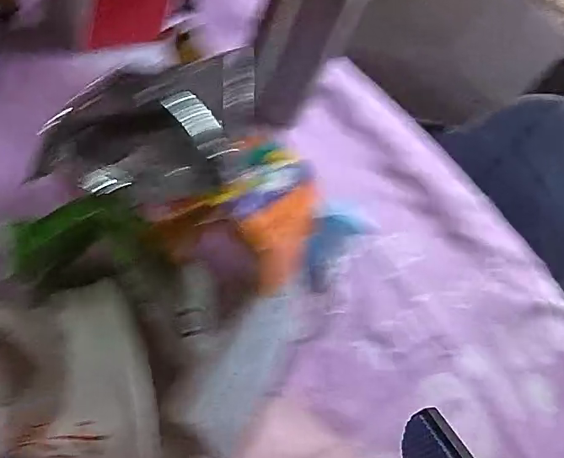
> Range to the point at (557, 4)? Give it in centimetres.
Approximately 93.9 centimeters.
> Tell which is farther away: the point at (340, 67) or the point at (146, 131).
The point at (340, 67).
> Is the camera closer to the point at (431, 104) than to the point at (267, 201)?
No.
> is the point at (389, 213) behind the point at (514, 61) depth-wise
No.
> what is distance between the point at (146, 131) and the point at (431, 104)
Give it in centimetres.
Approximately 118.9 centimeters.
